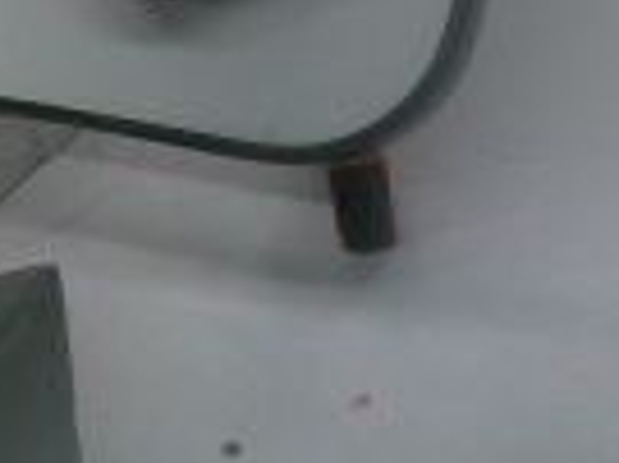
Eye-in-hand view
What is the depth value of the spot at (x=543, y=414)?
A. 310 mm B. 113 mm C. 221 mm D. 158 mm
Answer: D.
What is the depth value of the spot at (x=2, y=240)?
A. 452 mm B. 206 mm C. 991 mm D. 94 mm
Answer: B.
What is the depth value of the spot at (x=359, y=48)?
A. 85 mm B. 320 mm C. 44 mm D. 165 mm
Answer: D.
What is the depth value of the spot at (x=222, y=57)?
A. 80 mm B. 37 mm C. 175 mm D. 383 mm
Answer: C.
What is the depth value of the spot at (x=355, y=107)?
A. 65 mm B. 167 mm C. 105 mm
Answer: B.
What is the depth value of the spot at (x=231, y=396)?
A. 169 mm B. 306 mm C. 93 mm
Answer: A.
